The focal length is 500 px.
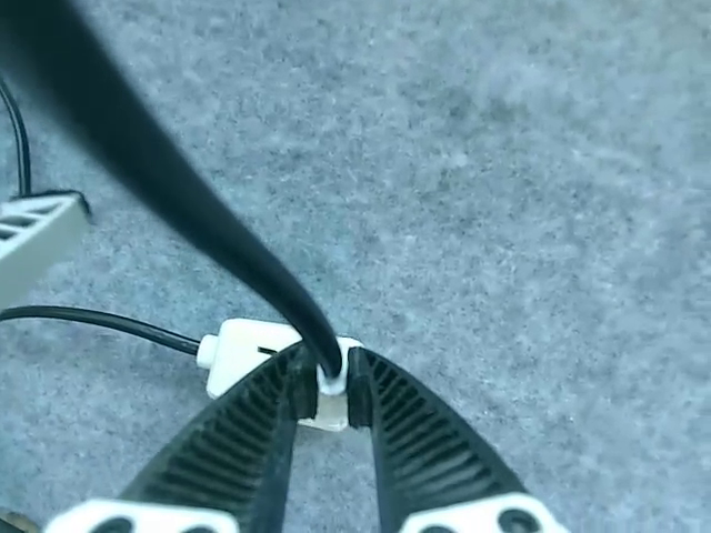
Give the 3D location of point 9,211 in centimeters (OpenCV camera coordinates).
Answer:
(-7.3, -1.1, 10.2)

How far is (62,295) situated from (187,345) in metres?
0.059

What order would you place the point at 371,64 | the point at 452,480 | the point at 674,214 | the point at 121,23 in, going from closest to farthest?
the point at 452,480 → the point at 674,214 → the point at 371,64 → the point at 121,23

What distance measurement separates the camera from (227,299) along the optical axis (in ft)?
0.619

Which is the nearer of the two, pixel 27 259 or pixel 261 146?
pixel 27 259

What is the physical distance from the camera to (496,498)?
7.9cm

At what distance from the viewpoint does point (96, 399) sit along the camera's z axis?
0.195 meters

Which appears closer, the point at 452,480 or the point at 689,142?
the point at 452,480

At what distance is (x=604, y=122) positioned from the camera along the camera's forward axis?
16.9cm

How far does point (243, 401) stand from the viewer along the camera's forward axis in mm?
100

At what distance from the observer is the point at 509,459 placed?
16.7 cm

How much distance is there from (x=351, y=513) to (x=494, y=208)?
4.62 inches

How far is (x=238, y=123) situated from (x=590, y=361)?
0.152 metres

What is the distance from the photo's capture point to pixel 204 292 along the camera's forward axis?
0.625 feet

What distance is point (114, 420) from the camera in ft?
0.634

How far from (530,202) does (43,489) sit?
21.5cm

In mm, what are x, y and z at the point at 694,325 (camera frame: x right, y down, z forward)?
(104, 19, 159)
